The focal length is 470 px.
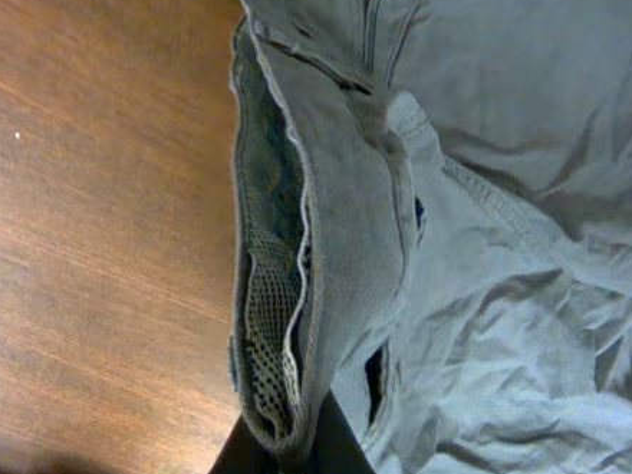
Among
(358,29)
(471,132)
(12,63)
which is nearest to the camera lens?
(12,63)

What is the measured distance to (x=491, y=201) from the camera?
323mm

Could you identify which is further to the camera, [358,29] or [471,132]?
[471,132]

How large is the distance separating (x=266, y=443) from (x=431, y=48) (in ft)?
0.98

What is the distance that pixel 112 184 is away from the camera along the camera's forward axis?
26.9 centimetres

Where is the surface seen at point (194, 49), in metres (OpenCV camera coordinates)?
(-0.071, -0.110, 0.270)

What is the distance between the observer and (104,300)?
276 mm

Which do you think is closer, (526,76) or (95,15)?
(95,15)

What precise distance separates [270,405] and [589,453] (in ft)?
1.31

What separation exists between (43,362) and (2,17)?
0.20m

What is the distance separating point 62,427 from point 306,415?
0.27 metres

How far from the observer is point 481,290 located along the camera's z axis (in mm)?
337

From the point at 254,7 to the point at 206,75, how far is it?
0.05 m

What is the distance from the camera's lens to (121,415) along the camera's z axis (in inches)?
11.36

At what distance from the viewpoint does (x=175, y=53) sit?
268mm

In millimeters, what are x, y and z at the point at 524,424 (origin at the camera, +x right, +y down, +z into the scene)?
(160, 144, 363)

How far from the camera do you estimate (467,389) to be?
34.4 centimetres

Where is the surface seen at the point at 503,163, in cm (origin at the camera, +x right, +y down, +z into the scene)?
(13.0, -5.2, 33.0)

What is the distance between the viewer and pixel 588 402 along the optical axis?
1.199 ft

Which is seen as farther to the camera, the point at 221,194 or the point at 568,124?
the point at 568,124

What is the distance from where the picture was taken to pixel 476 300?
0.34m

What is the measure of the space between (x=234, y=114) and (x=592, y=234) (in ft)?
0.87

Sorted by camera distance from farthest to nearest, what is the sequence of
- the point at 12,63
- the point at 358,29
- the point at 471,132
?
1. the point at 471,132
2. the point at 358,29
3. the point at 12,63
